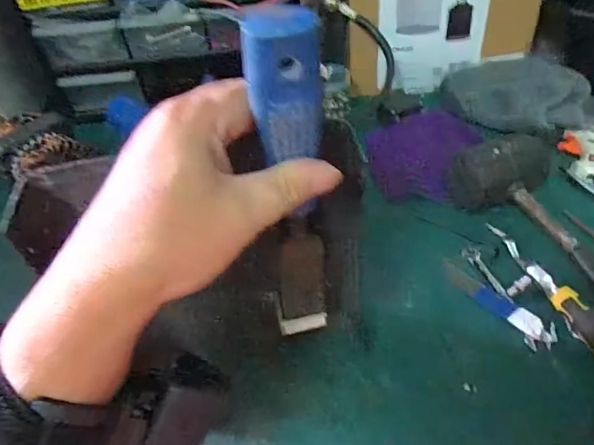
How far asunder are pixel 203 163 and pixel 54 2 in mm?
564

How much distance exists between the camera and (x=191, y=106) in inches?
7.39

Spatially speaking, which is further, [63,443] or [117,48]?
[117,48]

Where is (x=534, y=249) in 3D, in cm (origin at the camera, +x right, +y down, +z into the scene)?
(24.2, 2.8, 45.5)

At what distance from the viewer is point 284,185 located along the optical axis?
0.20 metres

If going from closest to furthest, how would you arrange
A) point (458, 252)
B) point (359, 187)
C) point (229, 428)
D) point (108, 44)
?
1. point (229, 428)
2. point (458, 252)
3. point (359, 187)
4. point (108, 44)

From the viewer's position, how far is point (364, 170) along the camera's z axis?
532mm

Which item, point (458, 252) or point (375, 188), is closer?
point (458, 252)

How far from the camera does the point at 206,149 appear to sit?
18.4 centimetres

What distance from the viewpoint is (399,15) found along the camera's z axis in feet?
2.01

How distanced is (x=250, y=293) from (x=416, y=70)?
1.486 ft

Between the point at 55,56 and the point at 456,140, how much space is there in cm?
57.6

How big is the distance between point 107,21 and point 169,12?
3.60 inches

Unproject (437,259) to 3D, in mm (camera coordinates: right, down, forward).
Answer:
(143, 38, 462)

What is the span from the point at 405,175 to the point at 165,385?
396 millimetres

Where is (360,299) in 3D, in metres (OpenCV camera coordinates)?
(0.059, 0.071, 0.424)

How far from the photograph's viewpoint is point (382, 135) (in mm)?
577

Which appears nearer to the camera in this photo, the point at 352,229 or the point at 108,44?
the point at 352,229

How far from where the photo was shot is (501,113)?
0.60 metres

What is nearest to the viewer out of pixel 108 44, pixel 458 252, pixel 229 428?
pixel 229 428

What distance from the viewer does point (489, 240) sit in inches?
18.61

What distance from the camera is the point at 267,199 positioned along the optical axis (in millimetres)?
199

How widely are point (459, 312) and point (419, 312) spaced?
3.7cm
